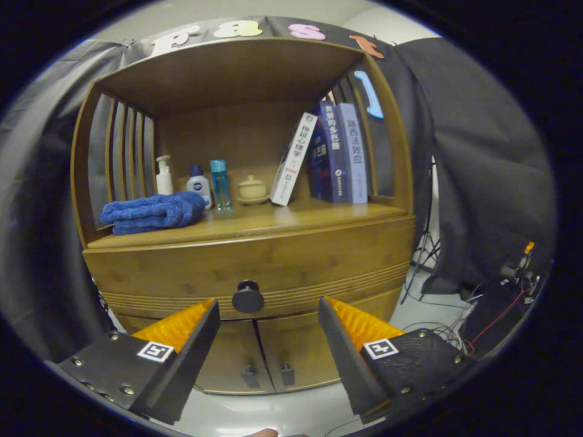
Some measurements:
Question: Am I right that point 136,230 is closer to the camera than the lidded cream cup, or not?
Answer: Yes

Question: Estimate depth: point 183,301.
Answer: 22.8 centimeters

Question: Can you see the folded blue towel?
Answer: Yes

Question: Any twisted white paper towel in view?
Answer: No

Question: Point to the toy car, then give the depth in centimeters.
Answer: This image doesn't seem to have a toy car in it.

Question: For this image, determine the depth of the closed drawer located at 254,258.
Answer: 24.0 centimeters

